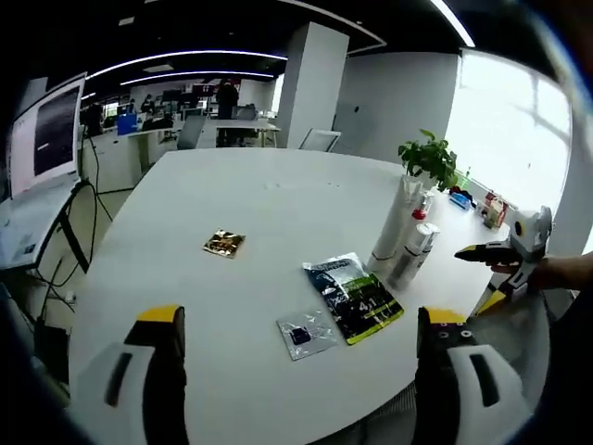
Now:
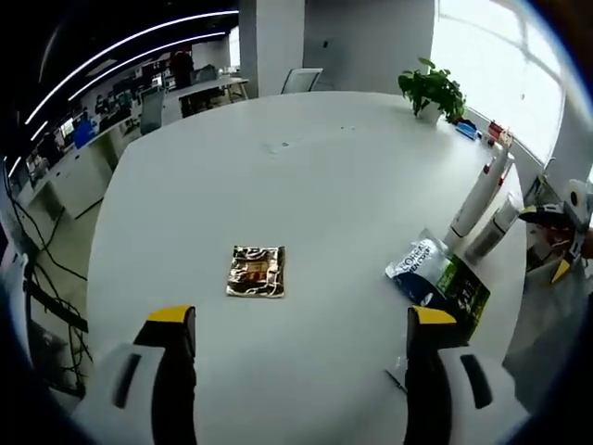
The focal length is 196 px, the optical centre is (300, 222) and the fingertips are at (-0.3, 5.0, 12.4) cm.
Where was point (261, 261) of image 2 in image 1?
[229, 239]
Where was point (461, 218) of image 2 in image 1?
[377, 242]
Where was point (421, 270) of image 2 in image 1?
[332, 272]
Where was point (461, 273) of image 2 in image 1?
[373, 286]
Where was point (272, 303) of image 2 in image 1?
[225, 260]
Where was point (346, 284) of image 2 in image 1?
[274, 264]
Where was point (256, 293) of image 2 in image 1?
[218, 252]
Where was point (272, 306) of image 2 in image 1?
[224, 260]
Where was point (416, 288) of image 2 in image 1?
[323, 282]
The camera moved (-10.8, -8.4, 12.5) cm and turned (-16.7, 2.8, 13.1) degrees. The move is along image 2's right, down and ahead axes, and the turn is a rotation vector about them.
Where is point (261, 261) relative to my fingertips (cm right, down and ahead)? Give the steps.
In image 1: (229, 239)
Lens distortion: small
With the camera's turn undone = (229, 239) rotated by (16.7, -2.8, -13.1) degrees = (217, 199)
Disparity in y = 199 - 261 = -62 px
Pixels from centre = 199 - 222 = -23 px
Depth = (focal length * move down - pixels from centre * move ahead) / disparity = (196 * (-8.4) - (-23) * 12.5) / (-62) = (-1646.4 - (-287.5)) / (-62) = -1358.9 / (-62) = 21.9 cm
Right of the camera ≈ -4.5 cm
Down from the camera ≈ 4.5 cm
From the fingertips = (right, down, depth) - fingertips = (-4.5, 4.5, 21.9) - (-0.3, 5.0, 12.4) = (-4.2, -0.5, 9.5) cm
Between the fingers? no
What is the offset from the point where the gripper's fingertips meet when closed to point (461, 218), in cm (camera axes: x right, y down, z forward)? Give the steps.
In image 1: (377, 242)
Lens distortion: too large to triangulate
Depth ≈ 20.3 cm
Right of the camera ≈ 22.4 cm
Down from the camera ≈ -0.5 cm
From the fingertips = (right, down, depth) - fingertips = (22.4, -0.5, 20.3) - (-0.3, 5.0, 12.4) = (22.7, -5.5, 7.9) cm
Between the fingers? no
